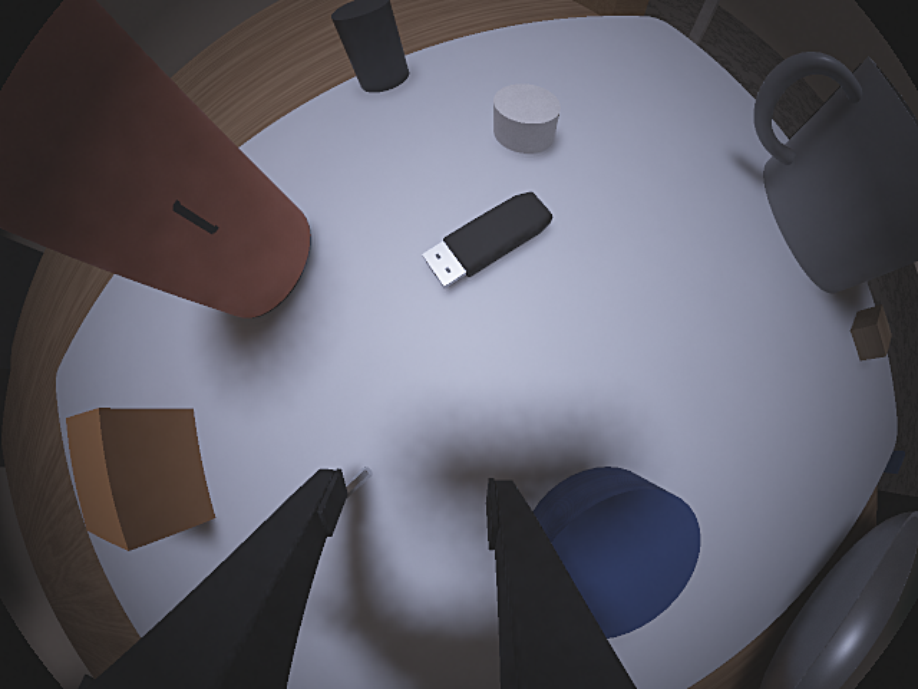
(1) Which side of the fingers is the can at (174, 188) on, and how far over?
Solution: 52 millimeters left
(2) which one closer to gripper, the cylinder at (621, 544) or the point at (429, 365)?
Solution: The point at (429, 365)
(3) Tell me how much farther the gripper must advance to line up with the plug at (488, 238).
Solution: 42 millimeters
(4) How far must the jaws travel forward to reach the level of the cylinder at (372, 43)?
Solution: 72 millimeters
